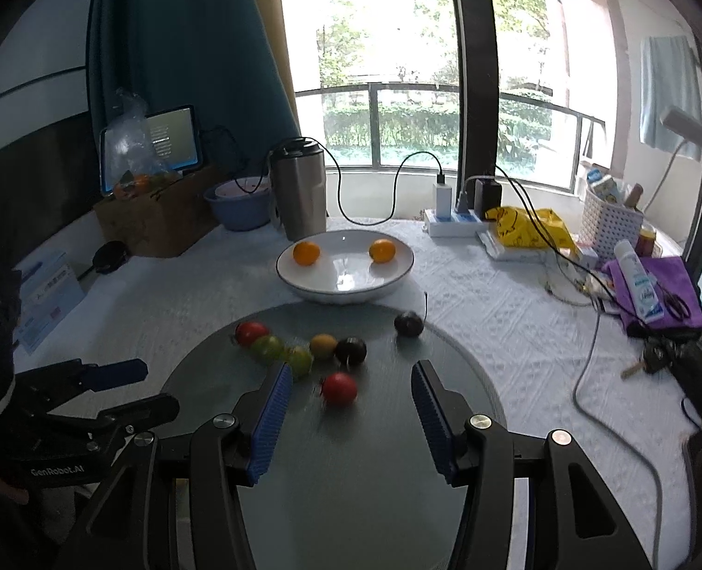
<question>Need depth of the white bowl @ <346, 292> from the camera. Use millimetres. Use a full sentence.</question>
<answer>Looking through the camera, the white bowl @ <346, 292> is about 297 millimetres away.</answer>
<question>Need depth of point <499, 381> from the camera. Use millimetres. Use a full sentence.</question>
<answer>Looking through the camera, point <499, 381> is about 224 millimetres away.</answer>
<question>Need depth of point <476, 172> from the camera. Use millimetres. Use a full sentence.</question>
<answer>Looking through the camera, point <476, 172> is about 501 millimetres away.</answer>
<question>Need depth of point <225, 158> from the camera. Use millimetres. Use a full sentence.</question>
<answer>Looking through the camera, point <225, 158> is about 593 millimetres away.</answer>
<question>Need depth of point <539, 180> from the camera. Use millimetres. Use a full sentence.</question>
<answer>Looking through the camera, point <539, 180> is about 1695 millimetres away.</answer>
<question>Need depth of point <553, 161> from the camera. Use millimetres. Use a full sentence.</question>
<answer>Looking through the camera, point <553, 161> is about 1574 millimetres away.</answer>
